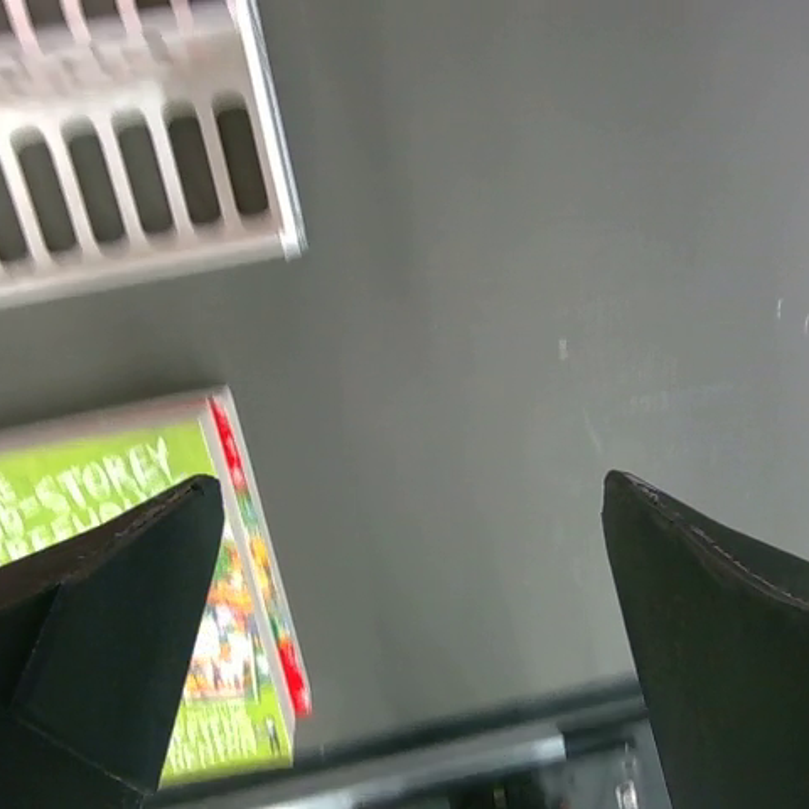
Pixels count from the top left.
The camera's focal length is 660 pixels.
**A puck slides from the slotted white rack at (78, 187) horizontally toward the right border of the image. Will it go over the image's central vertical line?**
yes

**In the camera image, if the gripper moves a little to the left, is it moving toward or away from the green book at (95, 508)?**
toward

